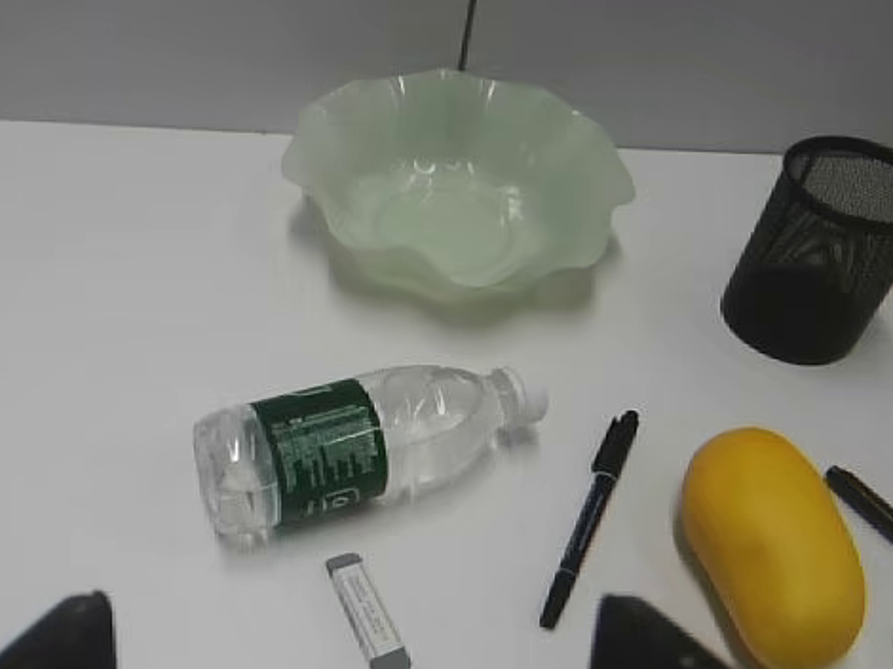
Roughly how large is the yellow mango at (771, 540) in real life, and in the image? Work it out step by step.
Physical size ~ 10.8 cm
Opposite edges: (714, 439), (838, 658)
Apparent size = sqrt((838 - 714)**2 + (658 - 439)**2) = 252 px
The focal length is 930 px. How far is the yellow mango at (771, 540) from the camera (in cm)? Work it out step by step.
Depth = focal length * physical size / apparent size = 930 * 10.8 / 252 = 39.9 cm
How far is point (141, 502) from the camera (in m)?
0.45
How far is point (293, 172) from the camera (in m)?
0.56
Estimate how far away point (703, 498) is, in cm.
42.8
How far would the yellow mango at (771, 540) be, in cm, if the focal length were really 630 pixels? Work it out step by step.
Depth = focal length * physical size / apparent size = 630 * 10.8 / 252 = 27.0 cm
